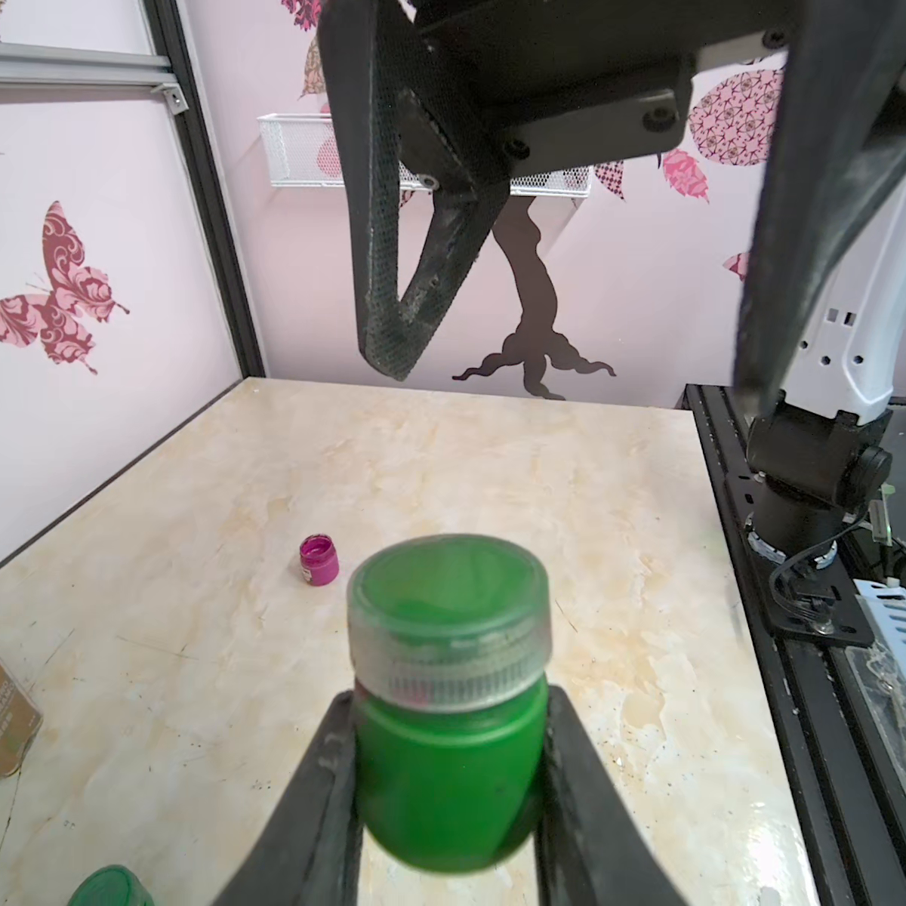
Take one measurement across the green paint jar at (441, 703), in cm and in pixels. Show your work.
Physical size ≈ 3.0 cm
Edge pixels: (355, 707), (546, 699)
Apparent size = √((546 − 355)² + (707 − 699)²) = 191 px
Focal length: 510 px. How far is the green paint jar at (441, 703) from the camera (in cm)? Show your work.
Depth = focal length × physical size / apparent size = 510 × 3.0 / 191 = 8.0 cm
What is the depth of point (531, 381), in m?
0.824
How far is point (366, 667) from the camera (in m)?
0.078
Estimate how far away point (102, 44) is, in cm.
62.9
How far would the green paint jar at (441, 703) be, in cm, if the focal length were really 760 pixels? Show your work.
Depth = focal length × physical size / apparent size = 760 × 3.0 / 191 = 11.9 cm
